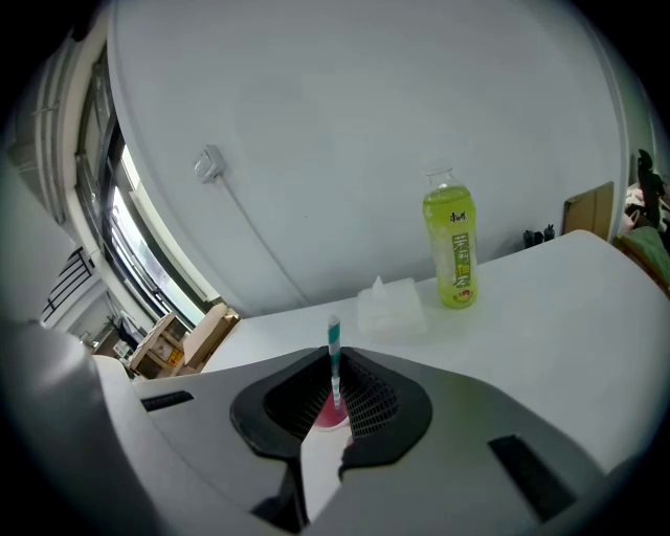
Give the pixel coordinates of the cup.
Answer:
(333, 414)

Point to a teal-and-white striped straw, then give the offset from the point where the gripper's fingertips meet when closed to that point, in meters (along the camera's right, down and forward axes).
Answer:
(333, 356), offset (0.005, 0.004, -0.011)

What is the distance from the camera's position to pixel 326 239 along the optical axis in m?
0.421

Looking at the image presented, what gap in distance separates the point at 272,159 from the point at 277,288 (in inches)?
15.84

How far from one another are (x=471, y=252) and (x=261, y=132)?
478 millimetres

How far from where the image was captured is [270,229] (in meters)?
0.425

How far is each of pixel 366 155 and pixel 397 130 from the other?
0.285 ft

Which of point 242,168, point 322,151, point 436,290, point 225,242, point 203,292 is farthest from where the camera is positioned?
point 203,292

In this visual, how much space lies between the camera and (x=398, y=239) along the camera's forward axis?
1.284 feet

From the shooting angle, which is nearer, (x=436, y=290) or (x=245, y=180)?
(x=436, y=290)

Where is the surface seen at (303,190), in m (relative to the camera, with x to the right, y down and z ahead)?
(-0.081, -0.192, 0.356)

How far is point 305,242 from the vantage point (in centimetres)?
43.3

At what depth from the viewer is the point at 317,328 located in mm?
338

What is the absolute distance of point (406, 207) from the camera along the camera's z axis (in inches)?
13.61

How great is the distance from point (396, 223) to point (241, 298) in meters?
0.622

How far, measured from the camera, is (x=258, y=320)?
49.2cm

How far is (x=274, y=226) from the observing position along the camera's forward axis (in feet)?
1.373

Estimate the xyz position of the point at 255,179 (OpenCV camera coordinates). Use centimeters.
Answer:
(-20.8, -23.1, 35.1)

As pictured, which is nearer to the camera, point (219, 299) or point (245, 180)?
point (245, 180)
